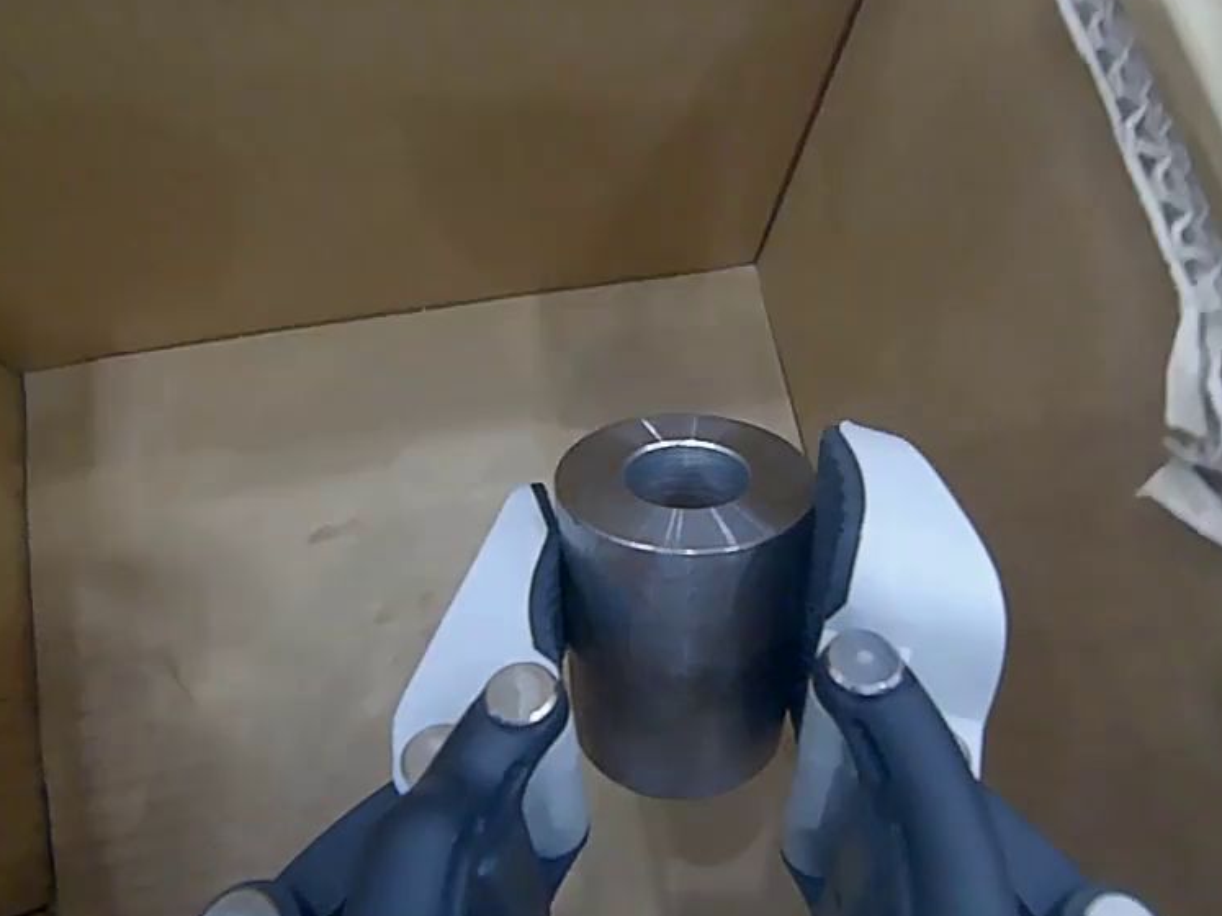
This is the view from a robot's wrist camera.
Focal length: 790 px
### If you cut the picture in two and binned the half with the part of the box @ (262, 76), which half, right or left, did you bin?
left

### With 12 o'clock as straight ahead, which is closer to the direction of the box @ (262, 76) for a viewer at the camera looking where it looks: 9 o'clock or 3 o'clock?
9 o'clock

